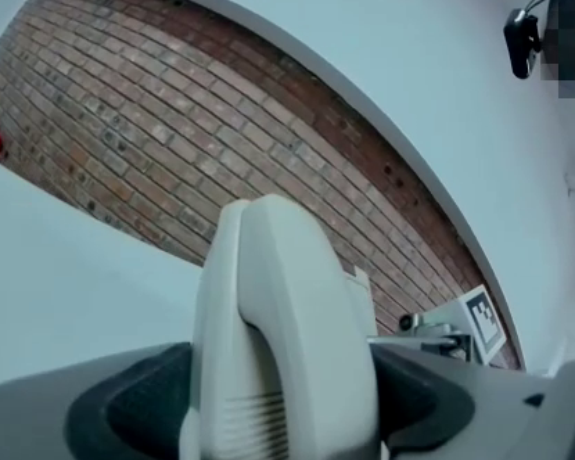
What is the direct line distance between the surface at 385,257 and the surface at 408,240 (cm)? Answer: 12.5
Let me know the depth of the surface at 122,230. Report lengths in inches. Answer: 23.4
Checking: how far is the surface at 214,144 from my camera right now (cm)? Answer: 62.7
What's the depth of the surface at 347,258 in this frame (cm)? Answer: 75.9
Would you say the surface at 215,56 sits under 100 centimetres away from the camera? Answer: Yes.
